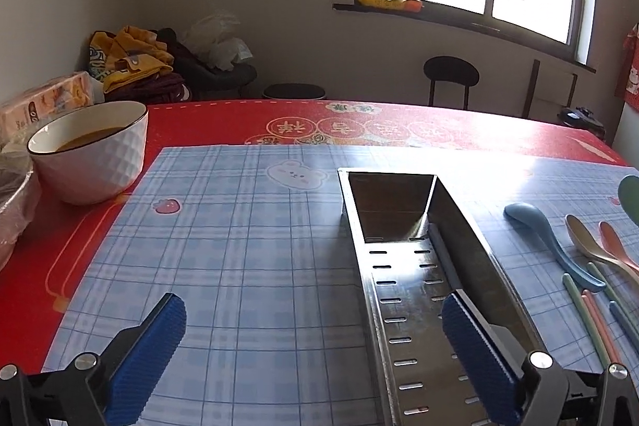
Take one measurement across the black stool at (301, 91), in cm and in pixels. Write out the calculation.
True size ≈ 22.5 cm
Edge pixels: (263, 91), (325, 91)
Size in pixels = 325 - 263 = 62 px
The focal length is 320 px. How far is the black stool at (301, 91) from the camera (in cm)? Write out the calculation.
Distance from the camera = focal length × true size / size in pixels = 320 × 22.5 / 62 = 116.1 cm
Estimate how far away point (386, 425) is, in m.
0.10
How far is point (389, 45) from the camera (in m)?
1.16
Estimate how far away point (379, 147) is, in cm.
40.9
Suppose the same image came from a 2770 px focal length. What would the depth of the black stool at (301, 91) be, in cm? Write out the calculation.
Distance from the camera = focal length × true size / size in pixels = 2770 × 22.5 / 62 = 1005.2 cm
